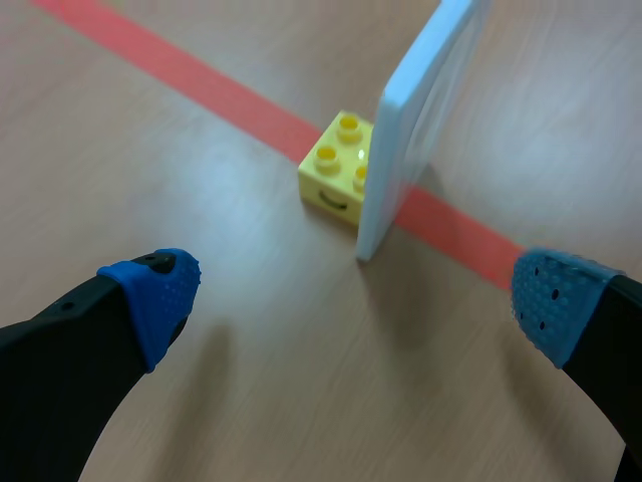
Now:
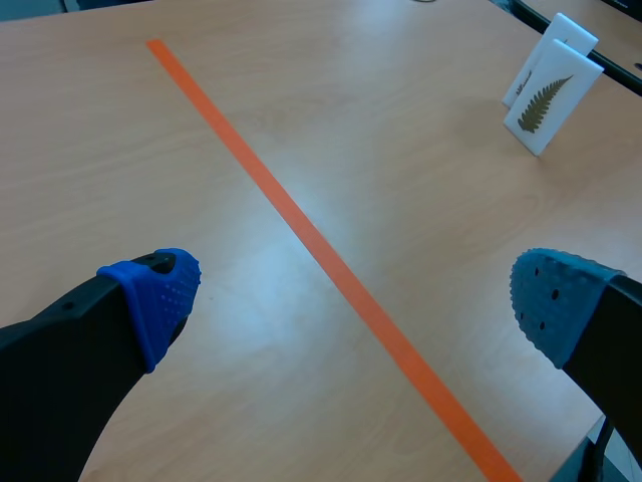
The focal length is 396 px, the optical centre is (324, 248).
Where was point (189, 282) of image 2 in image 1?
on the gripper
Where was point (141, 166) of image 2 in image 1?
out of view
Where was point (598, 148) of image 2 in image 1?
out of view
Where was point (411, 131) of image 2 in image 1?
out of view
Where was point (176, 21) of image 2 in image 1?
out of view
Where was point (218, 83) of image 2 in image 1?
out of view
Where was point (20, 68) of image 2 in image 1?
out of view
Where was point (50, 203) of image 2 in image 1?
out of view
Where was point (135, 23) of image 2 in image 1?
out of view
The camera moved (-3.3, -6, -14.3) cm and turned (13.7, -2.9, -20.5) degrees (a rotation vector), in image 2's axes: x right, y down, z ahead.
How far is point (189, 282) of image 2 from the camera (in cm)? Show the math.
In image 1: it moves with the camera, so can't triangulate
Depth by eye ≈ 10.6 cm
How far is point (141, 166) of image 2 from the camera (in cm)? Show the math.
In image 1: out of view, so can't triangulate
Depth by eye ≈ 35.7 cm
